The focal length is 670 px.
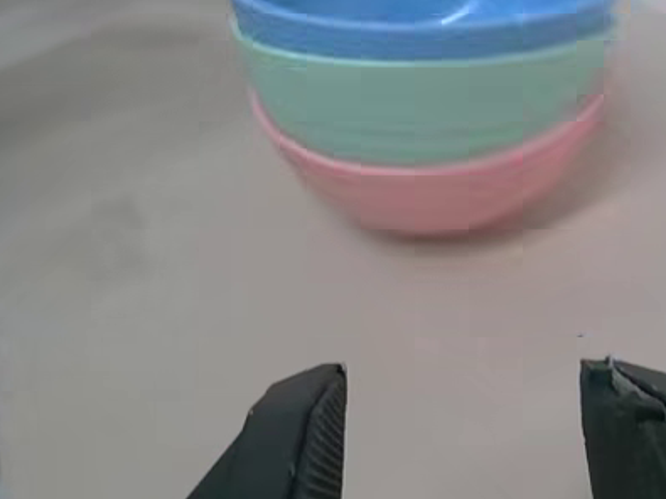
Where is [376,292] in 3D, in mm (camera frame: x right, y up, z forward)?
(17, -17, 252)

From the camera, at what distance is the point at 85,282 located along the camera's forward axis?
0.28 meters

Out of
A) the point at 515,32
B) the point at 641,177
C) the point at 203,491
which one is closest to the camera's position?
the point at 203,491

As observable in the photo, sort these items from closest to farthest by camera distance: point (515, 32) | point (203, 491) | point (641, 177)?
point (203, 491) < point (515, 32) < point (641, 177)

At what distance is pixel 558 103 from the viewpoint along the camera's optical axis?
0.21m

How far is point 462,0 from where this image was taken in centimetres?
28.5

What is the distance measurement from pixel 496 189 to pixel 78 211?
0.19 meters

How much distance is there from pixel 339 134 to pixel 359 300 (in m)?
0.07

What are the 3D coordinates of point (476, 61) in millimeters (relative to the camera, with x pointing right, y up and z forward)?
(41, 53, 191)

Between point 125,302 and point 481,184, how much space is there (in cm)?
14.6

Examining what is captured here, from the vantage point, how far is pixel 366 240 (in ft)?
0.89

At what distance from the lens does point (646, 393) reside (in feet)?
0.24

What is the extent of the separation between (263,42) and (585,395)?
0.528 ft

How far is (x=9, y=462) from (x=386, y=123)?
0.545 feet

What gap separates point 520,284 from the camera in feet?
0.80

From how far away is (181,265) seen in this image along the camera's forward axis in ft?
0.92

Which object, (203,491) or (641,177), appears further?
(641,177)

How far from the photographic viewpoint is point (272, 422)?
7.5 centimetres

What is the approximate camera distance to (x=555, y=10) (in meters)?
0.19

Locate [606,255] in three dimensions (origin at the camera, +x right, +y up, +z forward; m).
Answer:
(0.105, -0.002, 0.248)

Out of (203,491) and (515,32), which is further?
(515,32)

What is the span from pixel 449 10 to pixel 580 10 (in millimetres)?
99

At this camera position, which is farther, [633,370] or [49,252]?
[49,252]
